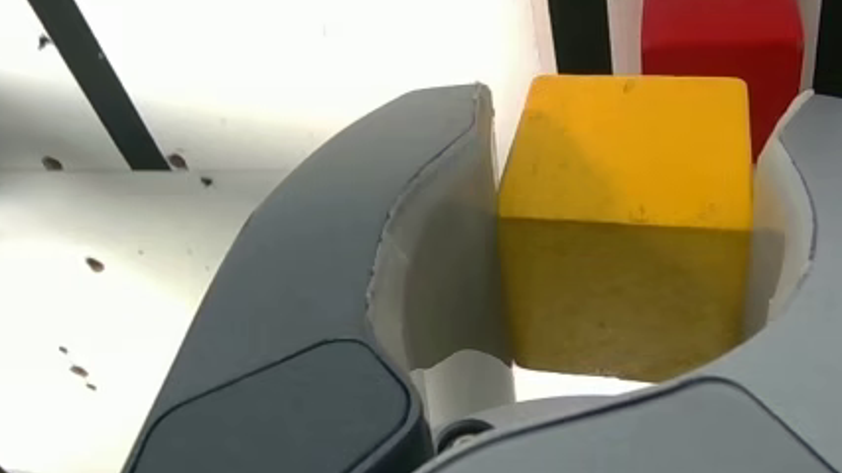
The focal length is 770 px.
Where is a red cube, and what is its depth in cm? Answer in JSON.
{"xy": [708, 24], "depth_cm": 19.7}
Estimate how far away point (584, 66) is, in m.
0.250
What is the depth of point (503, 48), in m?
0.252
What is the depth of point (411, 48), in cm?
25.9
